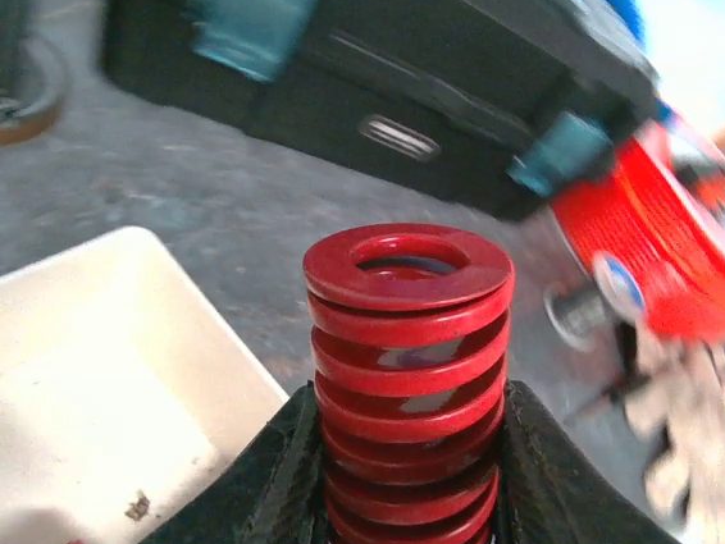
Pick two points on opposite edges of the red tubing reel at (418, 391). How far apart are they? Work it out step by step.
Real size ~ 3.0 cm
Edge pixels: (315, 391), (502, 391)
Apparent size = 502 - 315 = 187 px
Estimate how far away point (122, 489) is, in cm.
21.4
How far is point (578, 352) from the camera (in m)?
0.462
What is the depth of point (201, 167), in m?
0.338
